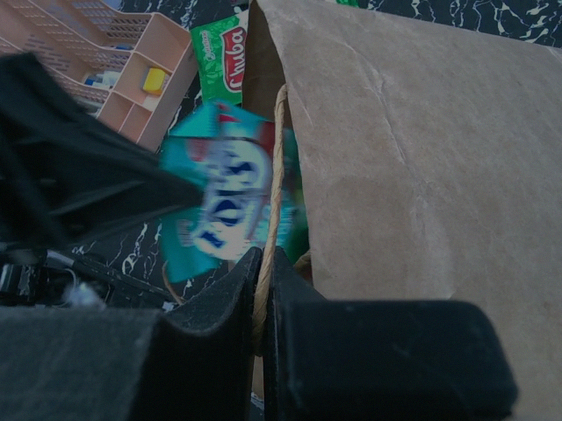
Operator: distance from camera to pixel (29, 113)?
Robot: Approximately 6.5 in.
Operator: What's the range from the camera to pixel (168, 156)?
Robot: Approximately 7.6 in.
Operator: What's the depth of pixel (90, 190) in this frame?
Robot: Approximately 7.6 in.
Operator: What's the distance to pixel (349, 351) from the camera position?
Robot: Approximately 1.2 in.
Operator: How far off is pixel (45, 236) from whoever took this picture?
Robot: Approximately 7.4 in.
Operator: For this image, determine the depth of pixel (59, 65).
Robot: Approximately 28.5 in.
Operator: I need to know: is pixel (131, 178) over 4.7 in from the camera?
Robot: Yes.
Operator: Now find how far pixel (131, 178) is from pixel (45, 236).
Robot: Approximately 2.2 in.
